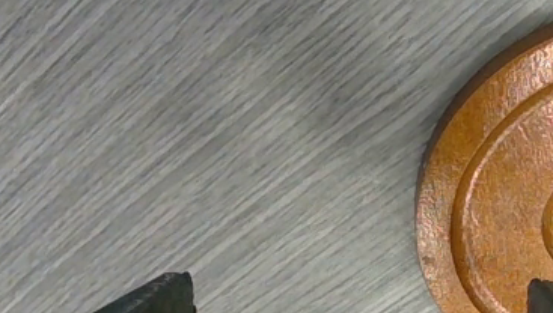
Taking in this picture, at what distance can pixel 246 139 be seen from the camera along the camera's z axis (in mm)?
178

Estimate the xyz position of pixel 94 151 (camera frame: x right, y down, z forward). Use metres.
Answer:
(-0.049, -0.001, 0.187)

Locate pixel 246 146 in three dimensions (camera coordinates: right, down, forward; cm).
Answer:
(-0.7, -0.2, 17.9)

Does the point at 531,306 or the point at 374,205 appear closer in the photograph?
the point at 531,306

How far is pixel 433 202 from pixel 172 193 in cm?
7.3

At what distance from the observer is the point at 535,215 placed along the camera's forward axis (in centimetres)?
16.5

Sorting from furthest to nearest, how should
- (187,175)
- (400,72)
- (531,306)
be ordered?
1. (187,175)
2. (400,72)
3. (531,306)

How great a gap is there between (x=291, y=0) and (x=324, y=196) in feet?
0.174

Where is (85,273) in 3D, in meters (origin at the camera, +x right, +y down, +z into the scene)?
(-0.057, 0.036, 0.204)

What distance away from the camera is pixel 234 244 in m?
0.192

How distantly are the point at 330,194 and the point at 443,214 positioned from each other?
32mm

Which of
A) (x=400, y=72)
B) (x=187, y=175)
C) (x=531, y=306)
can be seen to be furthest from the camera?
(x=187, y=175)

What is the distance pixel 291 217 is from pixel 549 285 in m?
0.079

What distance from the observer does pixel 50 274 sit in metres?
0.206

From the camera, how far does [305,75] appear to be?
16.9 cm

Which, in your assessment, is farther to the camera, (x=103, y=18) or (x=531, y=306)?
(x=103, y=18)

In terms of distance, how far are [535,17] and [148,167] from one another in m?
0.109

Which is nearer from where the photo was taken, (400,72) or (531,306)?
(531,306)

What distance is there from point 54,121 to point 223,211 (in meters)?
0.051

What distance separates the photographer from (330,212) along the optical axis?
0.183 m

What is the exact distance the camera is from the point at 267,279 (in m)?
0.195

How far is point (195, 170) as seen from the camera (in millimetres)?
184

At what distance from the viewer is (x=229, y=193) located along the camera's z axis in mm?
186
